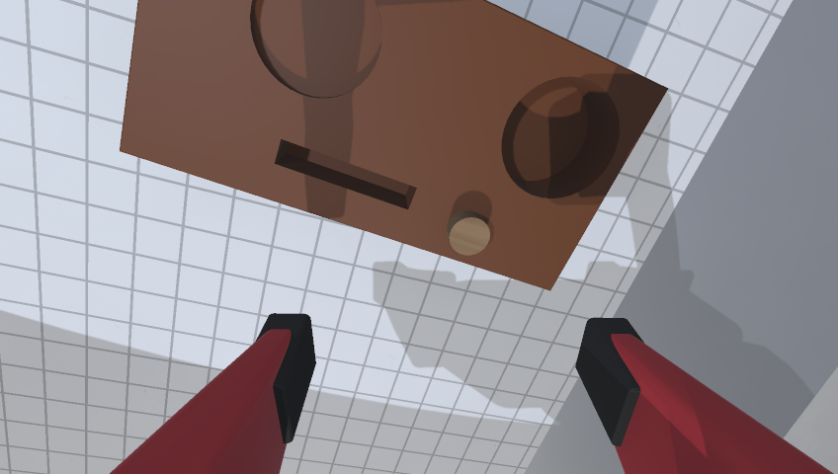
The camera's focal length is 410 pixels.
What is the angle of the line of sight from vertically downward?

24 deg

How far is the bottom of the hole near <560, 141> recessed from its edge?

0.8 inches

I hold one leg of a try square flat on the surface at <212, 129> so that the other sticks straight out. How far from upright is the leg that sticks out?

0 deg

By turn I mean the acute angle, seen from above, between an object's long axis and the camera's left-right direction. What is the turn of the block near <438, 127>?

22 deg

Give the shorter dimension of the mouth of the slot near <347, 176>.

0.3 inches

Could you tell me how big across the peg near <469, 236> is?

0.5 inches

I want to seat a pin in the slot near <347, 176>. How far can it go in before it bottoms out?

0.6 inches

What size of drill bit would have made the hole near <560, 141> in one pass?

1.4 inches

